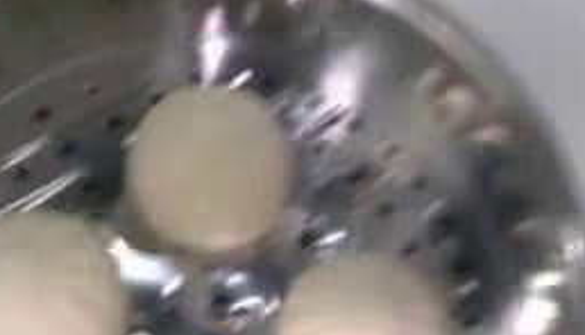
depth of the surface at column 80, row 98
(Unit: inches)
Roughly 14.9 inches from the viewpoint.
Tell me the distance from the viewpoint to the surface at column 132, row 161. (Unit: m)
Approximately 0.338 metres.
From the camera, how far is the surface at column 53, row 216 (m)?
Roughly 0.308 metres from the viewpoint.
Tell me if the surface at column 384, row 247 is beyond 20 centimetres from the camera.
Yep
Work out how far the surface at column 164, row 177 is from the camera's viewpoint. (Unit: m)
Depth: 0.325 metres.
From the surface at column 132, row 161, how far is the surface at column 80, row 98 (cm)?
6.0 centimetres
